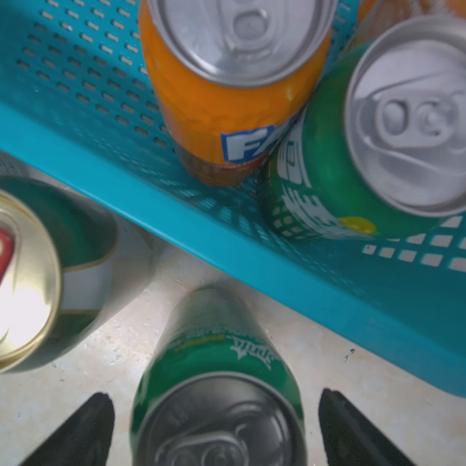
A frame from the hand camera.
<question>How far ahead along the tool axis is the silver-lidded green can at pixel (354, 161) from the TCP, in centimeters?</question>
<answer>1.5 centimeters forward.</answer>
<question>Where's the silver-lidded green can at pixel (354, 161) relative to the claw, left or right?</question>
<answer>Right for the silver-lidded green can at pixel (354, 161).</answer>
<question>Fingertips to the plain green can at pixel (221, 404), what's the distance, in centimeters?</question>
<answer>Something like 1.3 centimeters.</answer>
